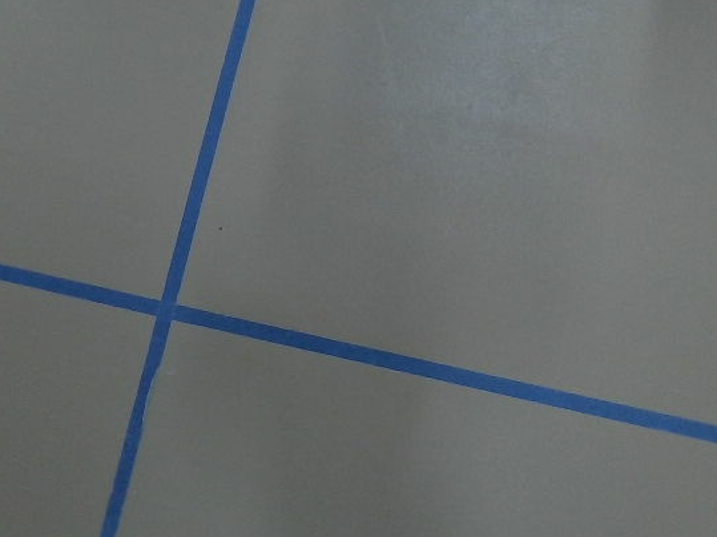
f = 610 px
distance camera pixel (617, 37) About 37.9cm
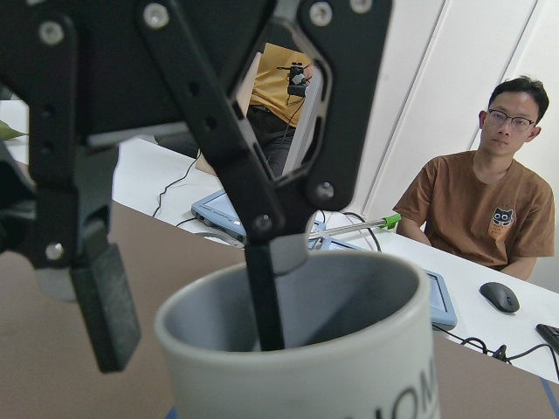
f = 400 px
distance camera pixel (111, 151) About 11.8cm
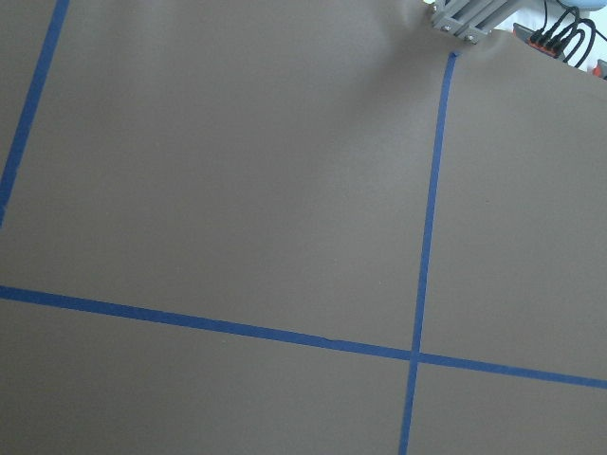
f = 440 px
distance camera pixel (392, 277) About 45.9cm
